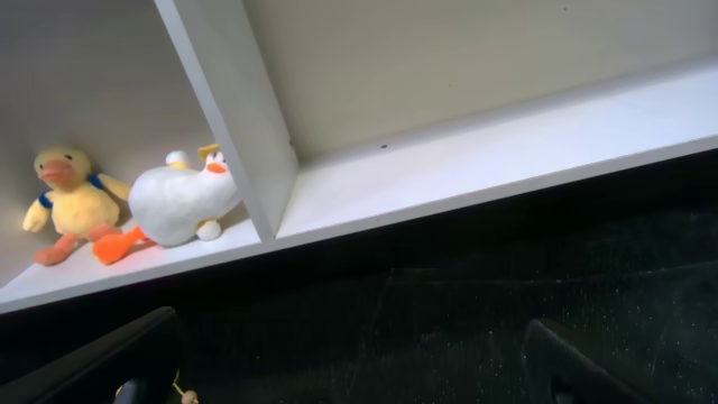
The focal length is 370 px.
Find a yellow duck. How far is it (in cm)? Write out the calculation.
Location: (83, 208)
Edges: (66, 257), (85, 155)
Apparent size = √((85 − 66)² + (257 − 155)²) = 104 px
Actual size ≈ 11.9 cm
Depth = focal length × actual size ÷ apparent size = 370 × 11.9 ÷ 104 = 42.3 cm
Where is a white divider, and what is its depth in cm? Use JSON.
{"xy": [208, 23], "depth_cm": 29.2}
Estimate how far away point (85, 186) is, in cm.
42.1
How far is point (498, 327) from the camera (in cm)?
28.9
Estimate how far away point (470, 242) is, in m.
0.39
